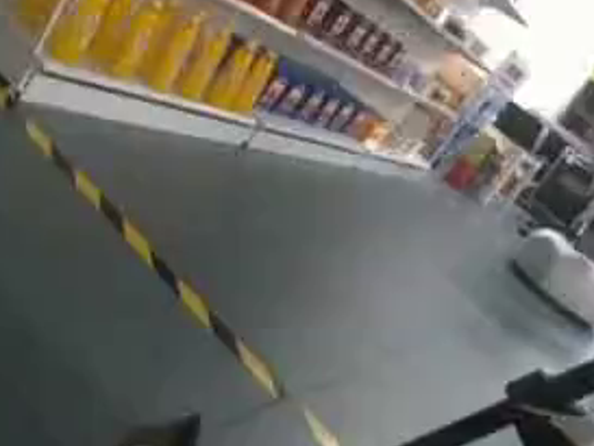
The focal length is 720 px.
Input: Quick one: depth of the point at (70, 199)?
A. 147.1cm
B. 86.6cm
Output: A
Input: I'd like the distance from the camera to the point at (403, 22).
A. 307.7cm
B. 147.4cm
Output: A
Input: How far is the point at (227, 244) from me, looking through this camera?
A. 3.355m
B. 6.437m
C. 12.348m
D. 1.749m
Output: D
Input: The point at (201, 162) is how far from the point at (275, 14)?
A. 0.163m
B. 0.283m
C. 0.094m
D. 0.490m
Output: D
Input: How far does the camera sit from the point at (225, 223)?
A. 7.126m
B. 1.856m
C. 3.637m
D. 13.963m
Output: B
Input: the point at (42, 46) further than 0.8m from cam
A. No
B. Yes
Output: B
